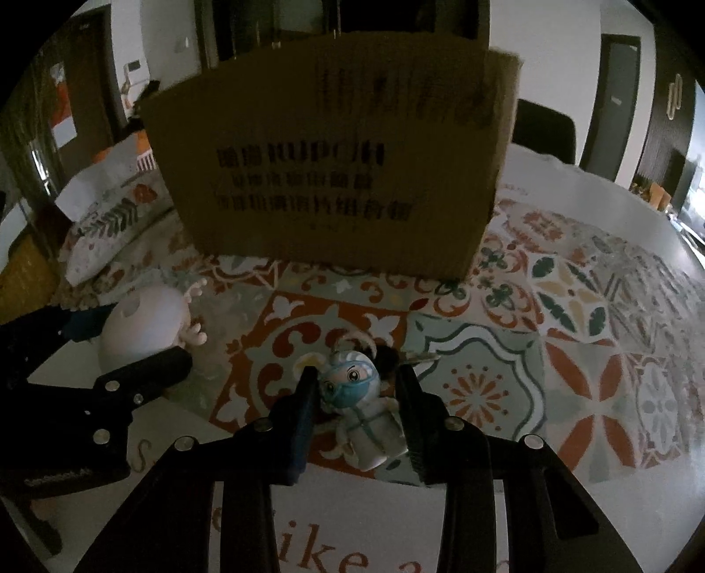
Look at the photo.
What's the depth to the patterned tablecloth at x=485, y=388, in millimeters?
131mm
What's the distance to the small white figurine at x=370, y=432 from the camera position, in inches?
3.8in
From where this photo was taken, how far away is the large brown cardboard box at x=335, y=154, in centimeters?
12.5cm
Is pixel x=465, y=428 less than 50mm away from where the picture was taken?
No
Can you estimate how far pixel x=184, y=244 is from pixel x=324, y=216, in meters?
0.169m
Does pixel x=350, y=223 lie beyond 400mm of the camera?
No
